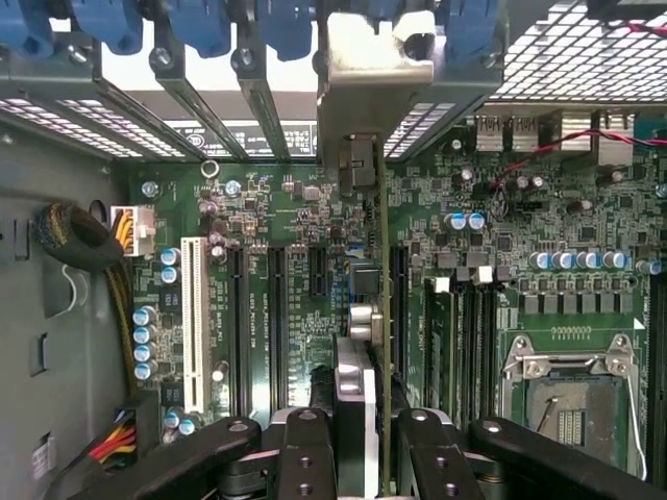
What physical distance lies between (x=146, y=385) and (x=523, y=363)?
0.642ft

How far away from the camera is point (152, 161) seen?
0.665 feet

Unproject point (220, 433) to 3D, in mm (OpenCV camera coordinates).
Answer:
(-27, 43, 97)

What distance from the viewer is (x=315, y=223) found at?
0.21m

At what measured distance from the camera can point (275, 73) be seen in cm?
10.4

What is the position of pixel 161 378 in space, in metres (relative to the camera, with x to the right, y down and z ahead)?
(-0.088, 0.064, 0.209)

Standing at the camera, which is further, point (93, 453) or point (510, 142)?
point (510, 142)

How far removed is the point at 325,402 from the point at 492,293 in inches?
4.79

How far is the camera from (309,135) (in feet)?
0.54

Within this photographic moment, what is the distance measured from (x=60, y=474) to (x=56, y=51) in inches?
5.96

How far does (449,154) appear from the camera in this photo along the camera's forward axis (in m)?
0.21

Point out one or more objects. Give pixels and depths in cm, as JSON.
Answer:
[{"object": "gpu", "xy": [367, 416], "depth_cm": 11.2}, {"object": "motherboard", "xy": [312, 219], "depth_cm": 21.1}]

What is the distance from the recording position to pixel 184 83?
106 mm

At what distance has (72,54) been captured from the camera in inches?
3.86

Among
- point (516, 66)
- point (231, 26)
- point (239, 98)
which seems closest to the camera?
point (231, 26)

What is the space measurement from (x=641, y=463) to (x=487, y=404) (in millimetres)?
93

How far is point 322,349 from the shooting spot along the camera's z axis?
0.701 ft

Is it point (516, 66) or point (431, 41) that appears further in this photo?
point (516, 66)
